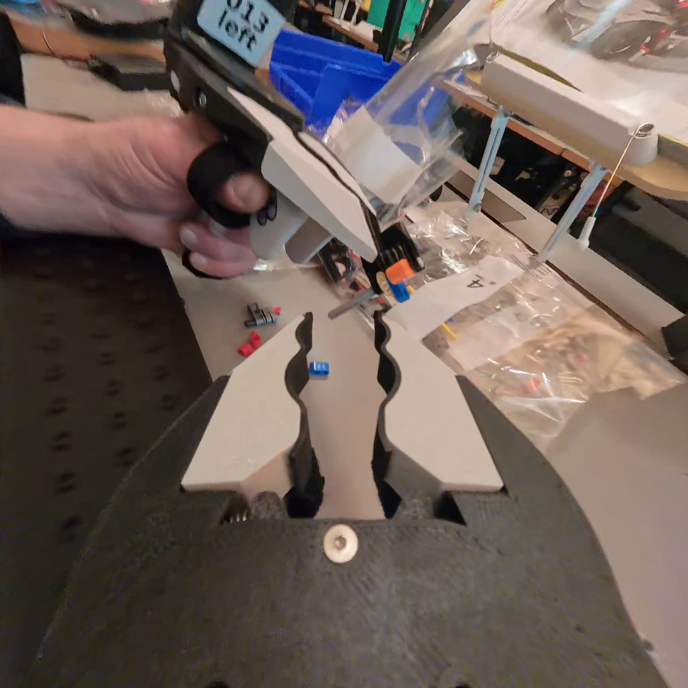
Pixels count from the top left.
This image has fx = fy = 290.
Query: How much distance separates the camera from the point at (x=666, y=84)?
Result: About 9.3 inches.
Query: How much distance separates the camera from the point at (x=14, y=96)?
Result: About 32.6 inches.
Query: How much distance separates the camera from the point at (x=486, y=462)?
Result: About 2.6 inches.
